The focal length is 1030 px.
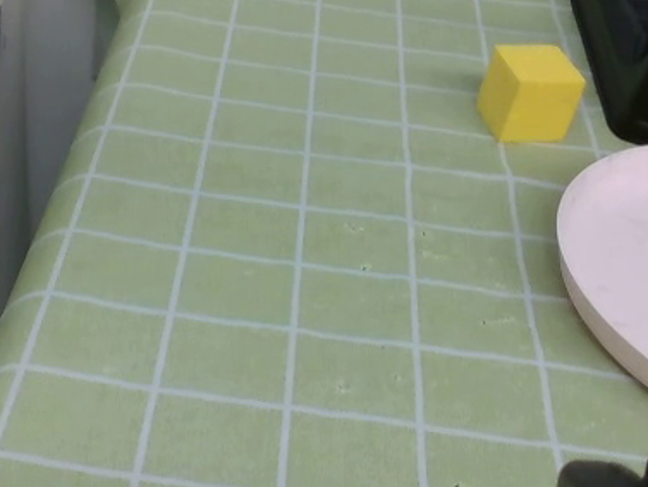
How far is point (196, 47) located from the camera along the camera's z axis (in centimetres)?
59.8

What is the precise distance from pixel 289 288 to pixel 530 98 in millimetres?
182

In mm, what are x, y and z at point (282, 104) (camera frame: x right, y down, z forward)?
(-22, -75, 559)

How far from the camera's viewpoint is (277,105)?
556 millimetres

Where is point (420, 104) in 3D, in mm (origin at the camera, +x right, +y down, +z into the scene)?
(52, -76, 577)

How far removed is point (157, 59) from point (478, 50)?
194 mm

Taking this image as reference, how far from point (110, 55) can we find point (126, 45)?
0.036 feet

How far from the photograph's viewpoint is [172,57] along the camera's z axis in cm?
58.5

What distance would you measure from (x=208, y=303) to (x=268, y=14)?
0.28 meters

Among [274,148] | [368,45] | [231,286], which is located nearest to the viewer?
[231,286]

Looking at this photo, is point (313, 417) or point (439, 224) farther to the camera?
point (439, 224)

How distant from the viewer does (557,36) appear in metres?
0.67

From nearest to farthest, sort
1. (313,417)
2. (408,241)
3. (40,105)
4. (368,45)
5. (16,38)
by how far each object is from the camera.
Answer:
(313,417) < (408,241) < (368,45) < (16,38) < (40,105)

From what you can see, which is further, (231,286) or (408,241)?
(408,241)

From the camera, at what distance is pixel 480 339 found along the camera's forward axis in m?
0.43

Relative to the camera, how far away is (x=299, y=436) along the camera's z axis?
1.223 ft

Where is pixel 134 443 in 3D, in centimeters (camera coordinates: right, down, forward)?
(-6.6, 7.0, 35.9)

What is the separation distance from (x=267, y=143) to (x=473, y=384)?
181 millimetres

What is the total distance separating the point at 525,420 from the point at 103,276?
0.18 m

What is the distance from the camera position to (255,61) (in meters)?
0.59

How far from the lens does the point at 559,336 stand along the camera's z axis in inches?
17.18

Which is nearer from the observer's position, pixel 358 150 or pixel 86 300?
pixel 86 300

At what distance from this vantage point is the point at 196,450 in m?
0.36
